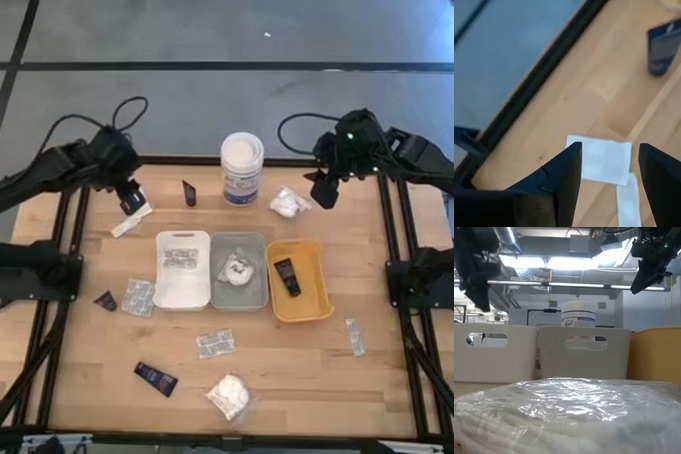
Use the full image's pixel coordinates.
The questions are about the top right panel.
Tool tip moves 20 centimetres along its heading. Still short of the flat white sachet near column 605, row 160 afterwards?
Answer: no
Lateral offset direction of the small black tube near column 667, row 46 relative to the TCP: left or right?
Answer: Easy: right.
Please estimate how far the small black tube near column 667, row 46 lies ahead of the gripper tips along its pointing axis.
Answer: 13.1 centimetres from the fingertips.
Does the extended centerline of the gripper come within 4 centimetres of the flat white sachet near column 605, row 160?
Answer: no
